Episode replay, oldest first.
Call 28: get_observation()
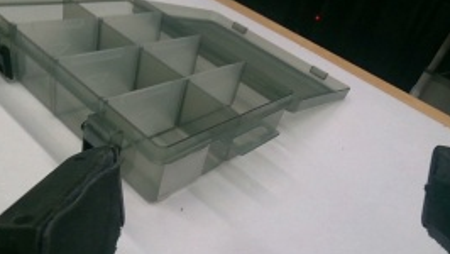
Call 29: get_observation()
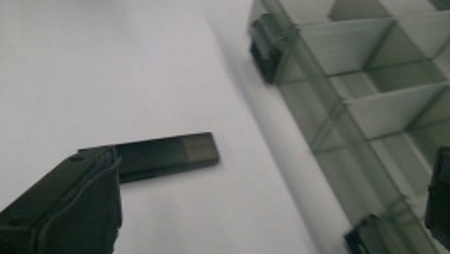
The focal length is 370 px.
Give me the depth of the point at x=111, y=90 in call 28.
About 0.267 meters from the camera.
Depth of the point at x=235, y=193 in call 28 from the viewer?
0.229 meters, roughly.
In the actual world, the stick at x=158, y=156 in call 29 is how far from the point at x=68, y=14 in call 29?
About 0.115 meters apart.
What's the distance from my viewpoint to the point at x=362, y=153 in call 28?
I'd estimate 0.311 meters.
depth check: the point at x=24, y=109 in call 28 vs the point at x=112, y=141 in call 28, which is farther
My answer is the point at x=24, y=109 in call 28.
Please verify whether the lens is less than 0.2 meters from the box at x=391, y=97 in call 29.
Yep.
